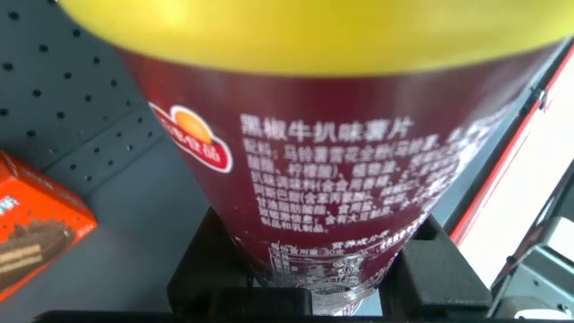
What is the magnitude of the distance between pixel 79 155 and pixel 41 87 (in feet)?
0.231

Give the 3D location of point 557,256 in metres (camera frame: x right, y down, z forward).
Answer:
(0.326, 0.111, 0.352)

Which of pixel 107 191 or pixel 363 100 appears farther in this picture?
pixel 107 191

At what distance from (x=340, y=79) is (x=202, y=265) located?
6.3cm

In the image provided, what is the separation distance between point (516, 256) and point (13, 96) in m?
0.541

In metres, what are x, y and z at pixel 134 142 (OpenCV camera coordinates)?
(-0.158, -0.023, 0.307)

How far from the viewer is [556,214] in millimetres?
378

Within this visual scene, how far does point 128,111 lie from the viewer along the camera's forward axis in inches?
11.16

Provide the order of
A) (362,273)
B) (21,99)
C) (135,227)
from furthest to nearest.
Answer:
(135,227)
(21,99)
(362,273)

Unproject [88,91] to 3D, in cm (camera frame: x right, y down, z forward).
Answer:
(-16.6, -6.0, 24.6)

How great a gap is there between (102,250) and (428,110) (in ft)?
1.019

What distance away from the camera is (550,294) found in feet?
1.145

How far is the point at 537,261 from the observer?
0.357 meters

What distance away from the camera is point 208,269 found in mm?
74

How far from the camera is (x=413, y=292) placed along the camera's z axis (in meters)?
0.068

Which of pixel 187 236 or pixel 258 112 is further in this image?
pixel 187 236

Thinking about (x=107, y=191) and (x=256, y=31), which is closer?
(x=256, y=31)

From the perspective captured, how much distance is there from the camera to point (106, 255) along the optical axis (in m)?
0.265

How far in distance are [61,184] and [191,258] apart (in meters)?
0.266

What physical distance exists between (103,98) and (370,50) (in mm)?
290

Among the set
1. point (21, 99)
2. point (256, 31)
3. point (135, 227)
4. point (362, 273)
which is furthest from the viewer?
point (135, 227)

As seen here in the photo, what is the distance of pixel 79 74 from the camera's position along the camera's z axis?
23.4 cm

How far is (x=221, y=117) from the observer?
3.6 centimetres
